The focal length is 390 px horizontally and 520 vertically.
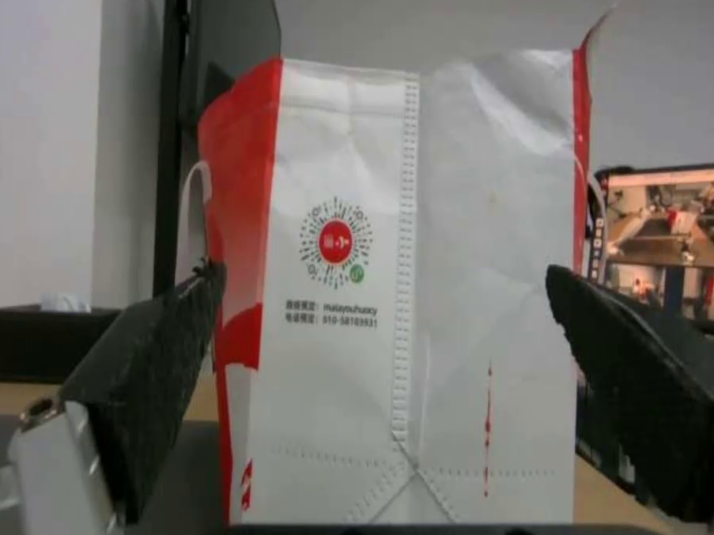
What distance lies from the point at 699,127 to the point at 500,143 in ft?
11.690

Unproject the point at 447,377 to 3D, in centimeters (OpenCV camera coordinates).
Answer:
(5.1, 4.7, 21.8)

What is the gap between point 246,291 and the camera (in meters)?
0.256

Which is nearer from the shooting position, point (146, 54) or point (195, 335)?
point (195, 335)

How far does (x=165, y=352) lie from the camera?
8.7cm

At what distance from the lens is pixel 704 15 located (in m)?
2.802

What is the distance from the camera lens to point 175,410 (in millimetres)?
90

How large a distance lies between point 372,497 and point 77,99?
925 mm

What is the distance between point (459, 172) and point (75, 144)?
0.891 meters

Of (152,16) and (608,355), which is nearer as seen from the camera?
(608,355)

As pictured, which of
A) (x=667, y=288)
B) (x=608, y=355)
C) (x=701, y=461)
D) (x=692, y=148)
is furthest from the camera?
(x=692, y=148)

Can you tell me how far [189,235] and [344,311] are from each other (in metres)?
0.997

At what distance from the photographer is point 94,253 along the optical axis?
82.5 centimetres

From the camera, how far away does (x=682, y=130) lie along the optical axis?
2802 mm

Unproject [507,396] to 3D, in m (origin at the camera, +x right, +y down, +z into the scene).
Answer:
(0.086, 0.056, 0.220)

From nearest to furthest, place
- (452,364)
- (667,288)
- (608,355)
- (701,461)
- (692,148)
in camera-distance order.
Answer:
(701,461) < (608,355) < (452,364) < (667,288) < (692,148)

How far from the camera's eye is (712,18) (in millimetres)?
2783

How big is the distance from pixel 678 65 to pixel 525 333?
3.609 metres

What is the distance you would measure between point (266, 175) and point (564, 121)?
0.191 metres

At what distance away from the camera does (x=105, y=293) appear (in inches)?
34.31

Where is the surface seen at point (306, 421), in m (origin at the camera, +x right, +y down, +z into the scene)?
(-0.030, 0.069, 0.228)

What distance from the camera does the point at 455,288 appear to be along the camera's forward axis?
224mm

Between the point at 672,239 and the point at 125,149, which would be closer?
the point at 125,149
